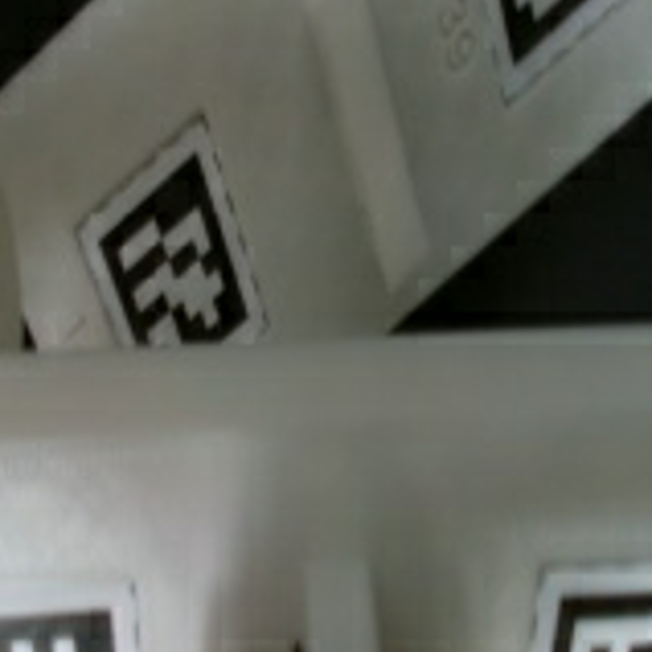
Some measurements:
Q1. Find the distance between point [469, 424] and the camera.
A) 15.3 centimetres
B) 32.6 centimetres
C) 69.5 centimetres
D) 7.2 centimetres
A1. D

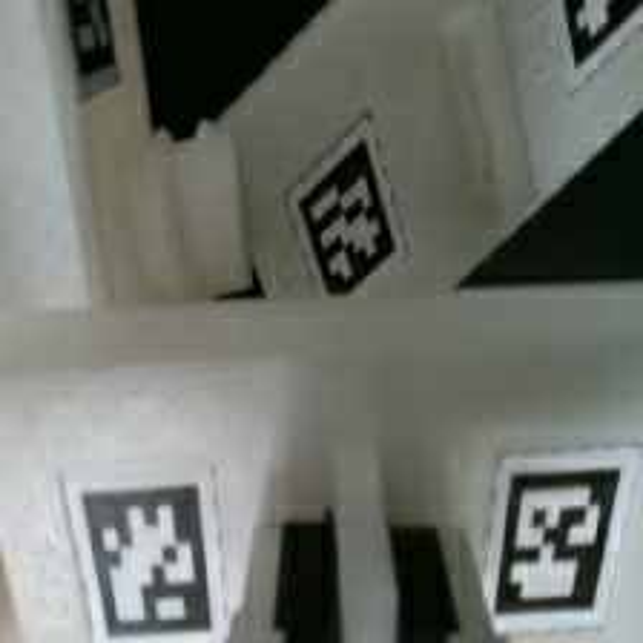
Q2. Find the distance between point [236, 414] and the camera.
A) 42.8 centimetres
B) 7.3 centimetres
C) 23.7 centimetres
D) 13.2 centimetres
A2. B

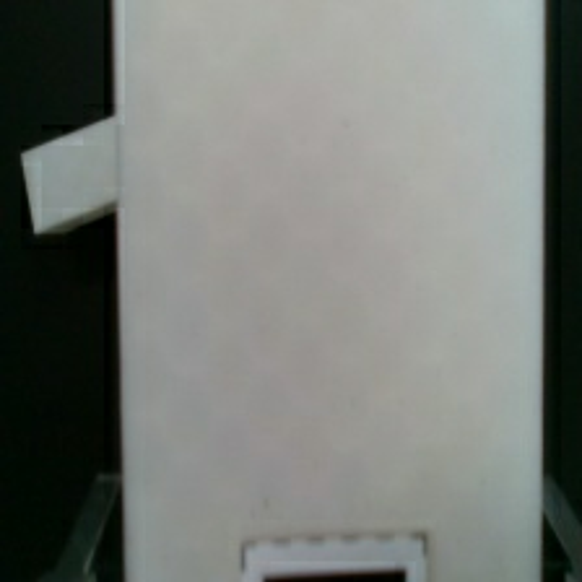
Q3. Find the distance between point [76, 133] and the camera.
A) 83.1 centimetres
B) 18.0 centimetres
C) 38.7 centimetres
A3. B

